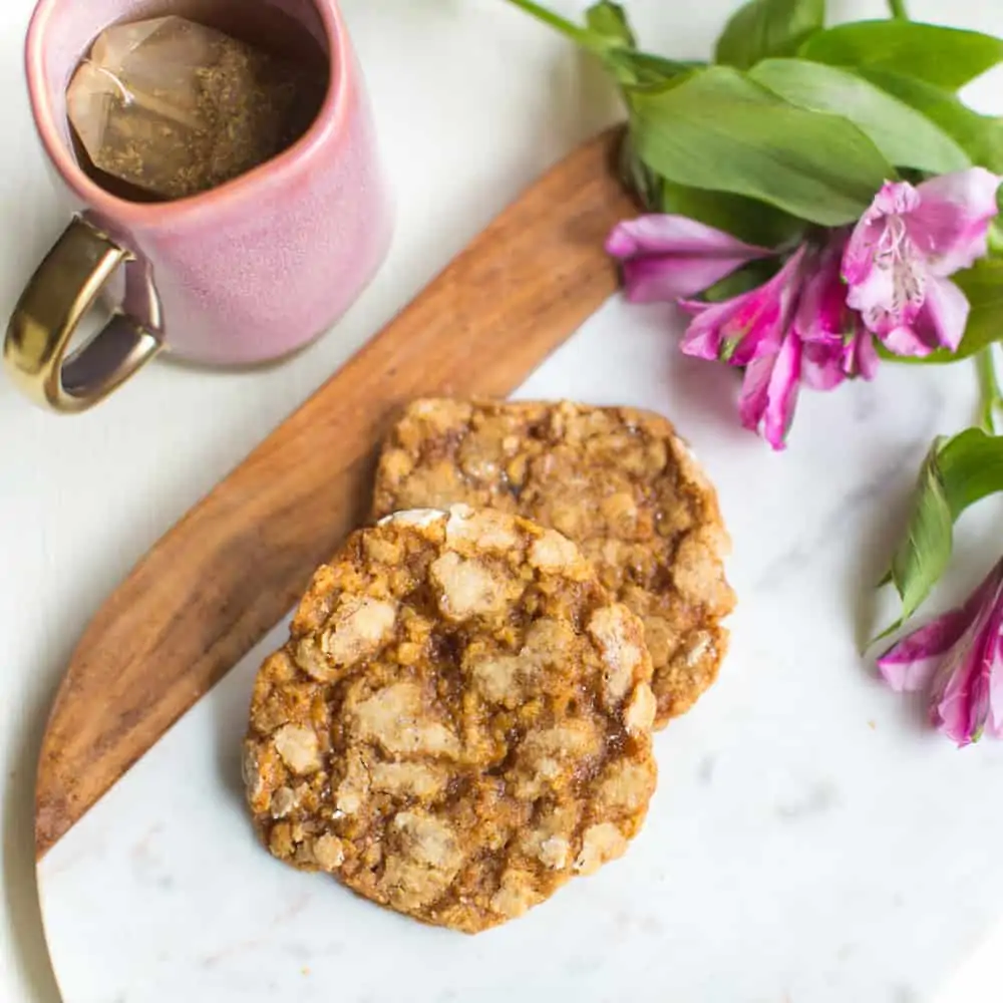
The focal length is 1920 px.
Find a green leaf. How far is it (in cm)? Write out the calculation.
Location: (756, 146)
Endpoints: (632, 106), (881, 185)
Apparent span = √((881 − 632)² + (185 − 106)²) = 261 px
Physical span ≈ 6.1 cm
Depth = focal length × physical span / apparent span = 1920 × 6.1 / 261 = 44.9 cm
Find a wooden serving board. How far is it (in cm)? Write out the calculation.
Location: (321, 480)
Endpoints: (35, 842), (617, 129)
Apparent span = √((617 − 35)² + (842 − 129)²) = 920 px
Physical span ≈ 22.6 cm
Depth = focal length × physical span / apparent span = 1920 × 22.6 / 920 = 47.2 cm
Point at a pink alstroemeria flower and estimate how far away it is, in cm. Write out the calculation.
Location: (756, 346)
Endpoints: (750, 292), (774, 448)
Apparent span = √((774 − 750)² + (448 − 292)²) = 158 px
Physical span ≈ 3.8 cm
Depth = focal length × physical span / apparent span = 1920 × 3.8 / 158 = 46.2 cm
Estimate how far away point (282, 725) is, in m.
0.446
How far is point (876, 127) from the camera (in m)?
0.449
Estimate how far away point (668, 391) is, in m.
0.482
